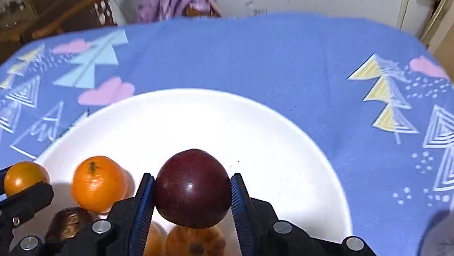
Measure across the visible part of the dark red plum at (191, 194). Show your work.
True span ≈ 4.0 cm
Edges: (176, 225), (211, 155)
Span in pixels = √((211 − 176)² + (225 − 155)²) = 78 px
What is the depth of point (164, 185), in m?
0.117
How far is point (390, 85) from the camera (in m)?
0.234
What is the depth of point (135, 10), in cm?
119.6
